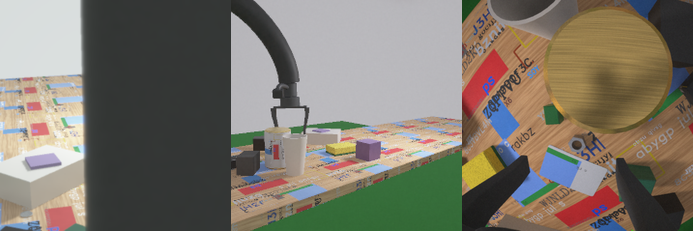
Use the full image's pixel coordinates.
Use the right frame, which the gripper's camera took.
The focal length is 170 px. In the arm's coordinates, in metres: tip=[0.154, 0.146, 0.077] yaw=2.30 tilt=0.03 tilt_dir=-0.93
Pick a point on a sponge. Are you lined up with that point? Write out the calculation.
Sponge: at (482, 167)
Where the gripper would land: (580, 140)
Gap right in the picture ≈ -0.150 m
Gap up in the picture ≈ -0.045 m
Picture right, in the arm's axes = (cos(yaw), sin(yaw)) = (cos(2.30), sin(2.30)) = (-0.666, 0.746)
Picture up, in the arm's axes = (-sin(yaw), cos(yaw)) = (-0.746, -0.666)
Move = gap right × picture right + gap up × picture up = -0.150 × (-0.666, 0.746) + (-0.045) × (-0.746, -0.666) = (0.133, -0.082) m
Goal = tip + move = (0.154, 0.146) + (0.133, -0.082) = (0.287, 0.064) m
Length of the move = √(0.133² + (-0.082)²) = 0.156 m
Lined up (within 0.02 m)? 0.156 ≥ 0.02, so no
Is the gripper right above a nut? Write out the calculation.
Nut: at (576, 148)
Where the gripper would land: (580, 140)
Gap right in the picture ≈ -0.007 m
Gap up in the picture ≈ -0.014 m
Picture right, in the arm's axes = (cos(yaw), sin(yaw)) = (cos(2.30), sin(2.30)) = (-0.666, 0.746)
Picture up, in the arm's axes = (-sin(yaw), cos(yaw)) = (-0.746, -0.666)
Move = gap right × picture right + gap up × picture up = -0.007 × (-0.666, 0.746) + (-0.014) × (-0.746, -0.666) = (0.015, 0.004) m
Goal = tip + move = (0.154, 0.146) + (0.015, 0.004) = (0.169, 0.150) m
Length of the move = √(0.015² + 0.004²) = 0.016 m
Lined up (within 0.02 m)? 0.016 < 0.02, so yes
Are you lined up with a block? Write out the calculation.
Block: at (552, 115)
Where the gripper would land: (580, 140)
Gap right in the picture ≈ -0.029 m
Gap up in the picture ≈ 0.033 m
Picture right, in the arm's axes = (cos(yaw), sin(yaw)) = (cos(2.30), sin(2.30)) = (-0.666, 0.746)
Picture up, in the arm's axes = (-sin(yaw), cos(yaw)) = (-0.746, -0.666)
Move = gap right × picture right + gap up × picture up = -0.029 × (-0.666, 0.746) + 0.033 × (-0.746, -0.666) = (-0.005, -0.044) m
Goal = tip + move = (0.154, 0.146) + (-0.005, -0.044) = (0.149, 0.102) m
Length of the move = √((-0.005)² + (-0.044)²) = 0.044 m
Lined up (within 0.02 m)? 0.044 ≥ 0.02, so no
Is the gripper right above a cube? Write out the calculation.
Cube: at (671, 207)
Where the gripper would land: (580, 140)
Gap right in the picture ≈ 0.124 m
Gap up in the picture ≈ -0.096 m
Picture right, in the arm's axes = (cos(yaw), sin(yaw)) = (cos(2.30), sin(2.30)) = (-0.666, 0.746)
Picture up, in the arm's axes = (-sin(yaw), cos(yaw)) = (-0.746, -0.666)
Move = gap right × picture right + gap up × picture up = 0.124 × (-0.666, 0.746) + (-0.096) × (-0.746, -0.666) = (-0.011, 0.156) m
Goal = tip + move = (0.154, 0.146) + (-0.011, 0.156) = (0.143, 0.302) m
Length of the move = √((-0.011)² + 0.156²) = 0.156 m
Lined up (within 0.02 m)? 0.156 ≥ 0.02, so no
